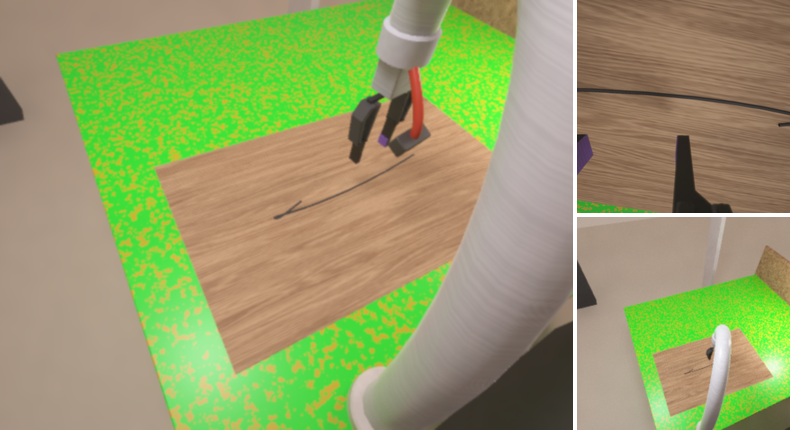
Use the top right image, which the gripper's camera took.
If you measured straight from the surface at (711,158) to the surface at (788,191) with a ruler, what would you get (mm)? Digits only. 125
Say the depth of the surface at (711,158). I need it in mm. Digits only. 194
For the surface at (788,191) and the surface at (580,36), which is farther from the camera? surface at (788,191)
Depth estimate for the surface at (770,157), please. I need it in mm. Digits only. 189
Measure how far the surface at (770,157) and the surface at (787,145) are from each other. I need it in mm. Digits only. 24
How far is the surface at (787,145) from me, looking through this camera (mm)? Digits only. 180
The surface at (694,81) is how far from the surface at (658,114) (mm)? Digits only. 54
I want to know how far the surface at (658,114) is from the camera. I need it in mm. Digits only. 171
